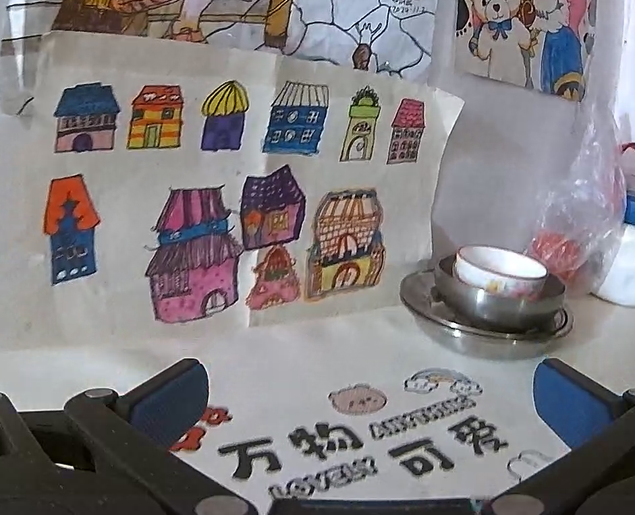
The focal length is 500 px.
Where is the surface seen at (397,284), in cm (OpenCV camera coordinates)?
(7.9, 2.7, 49.6)

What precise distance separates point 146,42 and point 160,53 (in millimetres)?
14

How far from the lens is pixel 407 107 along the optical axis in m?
0.45

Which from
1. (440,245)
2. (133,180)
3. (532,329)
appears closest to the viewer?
(133,180)

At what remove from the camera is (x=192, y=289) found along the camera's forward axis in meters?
0.41

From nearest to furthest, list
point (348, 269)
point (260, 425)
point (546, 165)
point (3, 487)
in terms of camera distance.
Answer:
point (3, 487) → point (260, 425) → point (348, 269) → point (546, 165)

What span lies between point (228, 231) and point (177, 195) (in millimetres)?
51

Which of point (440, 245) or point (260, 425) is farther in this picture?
point (440, 245)

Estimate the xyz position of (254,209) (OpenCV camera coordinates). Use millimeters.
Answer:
(-51, -38, 405)

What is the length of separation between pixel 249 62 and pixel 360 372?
0.25 metres

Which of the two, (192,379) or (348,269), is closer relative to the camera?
(192,379)

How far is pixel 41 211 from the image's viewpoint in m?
0.33

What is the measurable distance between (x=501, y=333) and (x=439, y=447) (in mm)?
127

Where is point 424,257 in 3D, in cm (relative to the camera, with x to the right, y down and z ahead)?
(10.9, 0.0, 50.7)

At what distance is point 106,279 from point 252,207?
0.13 meters

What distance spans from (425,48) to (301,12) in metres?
0.13

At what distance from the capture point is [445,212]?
517 mm

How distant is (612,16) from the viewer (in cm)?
56.0

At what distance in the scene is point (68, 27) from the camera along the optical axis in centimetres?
29.5

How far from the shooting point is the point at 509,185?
55.2 cm

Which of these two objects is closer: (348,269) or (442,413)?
(442,413)

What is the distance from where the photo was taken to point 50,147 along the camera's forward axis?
1.037ft

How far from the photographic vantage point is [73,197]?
1.105 feet
